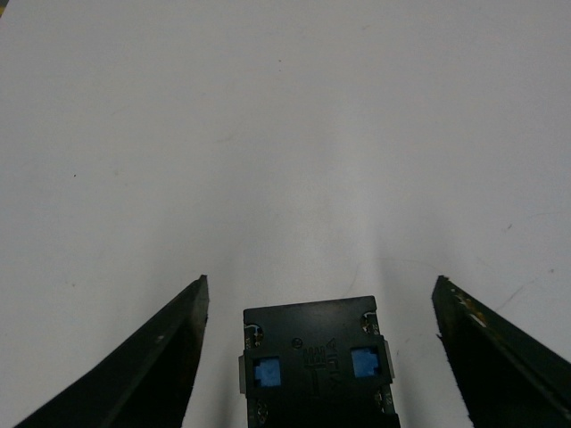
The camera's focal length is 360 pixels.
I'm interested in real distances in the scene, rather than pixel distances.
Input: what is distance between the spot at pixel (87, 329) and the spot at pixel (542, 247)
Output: Looks like 0.230m.
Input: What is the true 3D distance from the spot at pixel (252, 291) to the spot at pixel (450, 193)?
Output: Best guess: 0.120m.
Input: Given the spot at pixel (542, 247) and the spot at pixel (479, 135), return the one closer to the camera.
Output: The spot at pixel (542, 247) is nearer the lens.
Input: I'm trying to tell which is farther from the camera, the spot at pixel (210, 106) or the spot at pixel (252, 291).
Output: The spot at pixel (210, 106) is further away.
